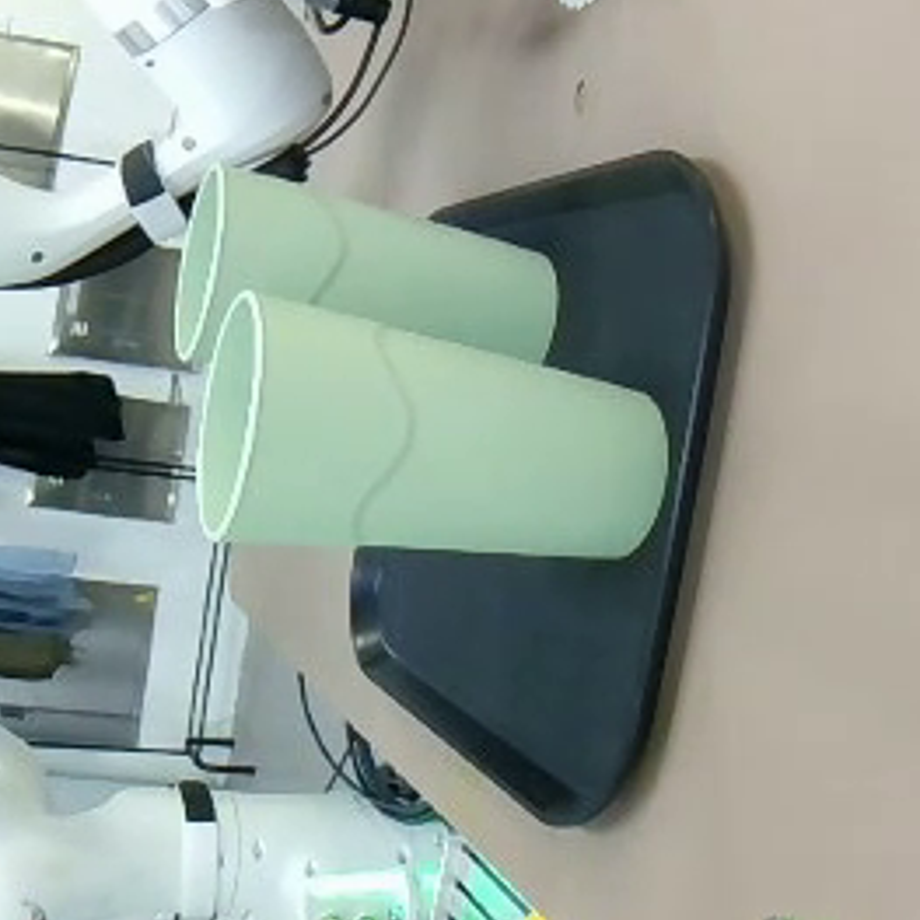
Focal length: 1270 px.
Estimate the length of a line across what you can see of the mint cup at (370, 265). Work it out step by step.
True size ≈ 16.6 cm
Edges: (180, 265), (550, 265)
Apparent size = 550 - 180 = 370 px
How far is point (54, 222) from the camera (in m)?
0.745
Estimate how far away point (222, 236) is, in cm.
48.4
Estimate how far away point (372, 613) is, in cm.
72.9
